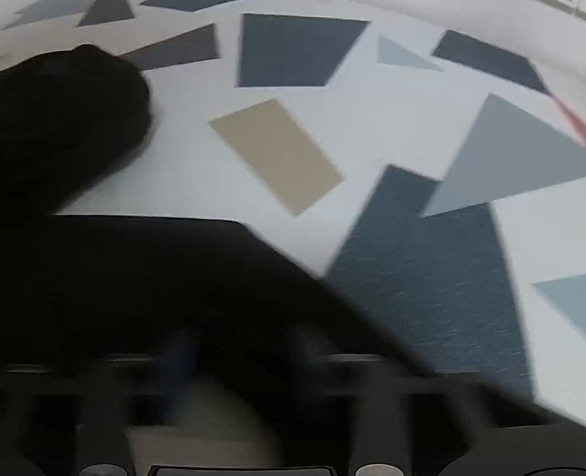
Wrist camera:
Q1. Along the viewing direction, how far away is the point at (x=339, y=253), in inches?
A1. 8.5 inches

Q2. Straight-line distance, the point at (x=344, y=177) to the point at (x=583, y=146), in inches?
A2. 7.8 inches

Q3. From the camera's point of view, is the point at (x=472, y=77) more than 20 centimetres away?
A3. Yes

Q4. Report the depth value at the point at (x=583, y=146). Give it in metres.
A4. 0.298 metres

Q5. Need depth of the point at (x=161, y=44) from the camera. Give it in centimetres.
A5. 33.5 centimetres

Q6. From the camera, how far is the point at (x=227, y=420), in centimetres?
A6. 14.1 centimetres

